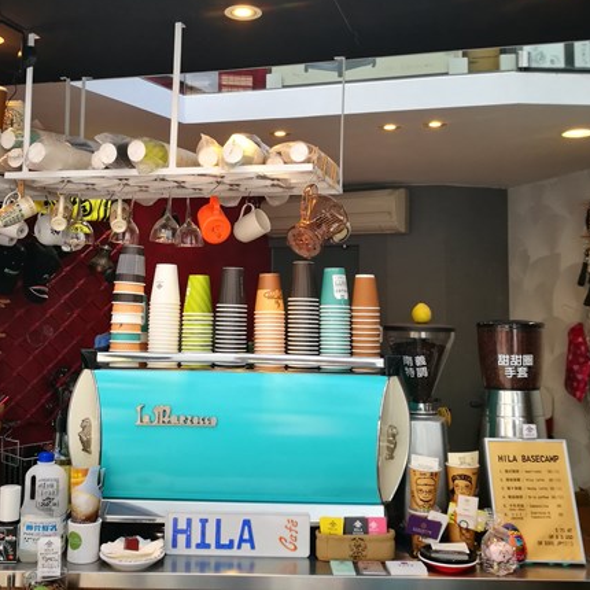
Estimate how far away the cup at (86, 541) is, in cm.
194.5
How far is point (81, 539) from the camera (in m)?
1.90
